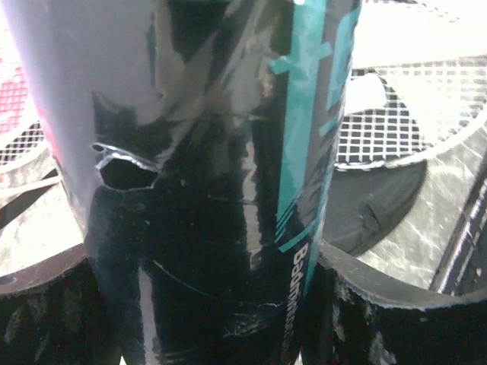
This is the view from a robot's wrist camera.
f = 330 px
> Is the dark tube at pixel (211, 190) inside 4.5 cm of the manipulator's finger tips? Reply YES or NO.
NO
